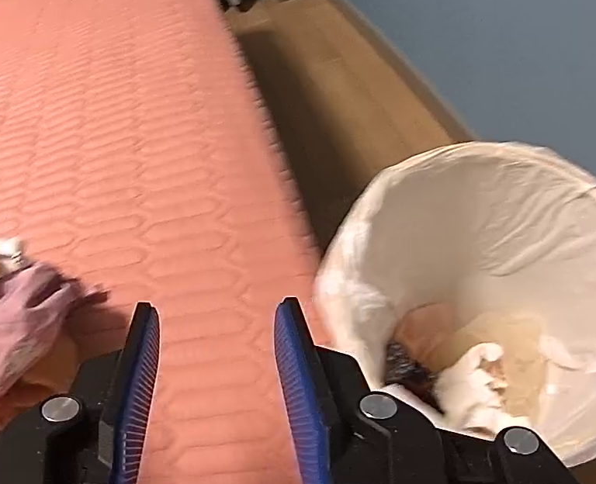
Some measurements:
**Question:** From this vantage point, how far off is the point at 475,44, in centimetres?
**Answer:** Roughly 86.2cm.

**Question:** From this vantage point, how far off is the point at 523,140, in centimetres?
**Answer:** Roughly 83.1cm.

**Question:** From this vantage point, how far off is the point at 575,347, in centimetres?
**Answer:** Roughly 37.6cm.

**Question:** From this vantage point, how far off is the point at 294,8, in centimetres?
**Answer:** Roughly 162.7cm.

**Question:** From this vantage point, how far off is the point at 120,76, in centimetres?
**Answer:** Roughly 54.5cm.

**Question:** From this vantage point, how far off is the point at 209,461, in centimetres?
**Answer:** Roughly 27.1cm.

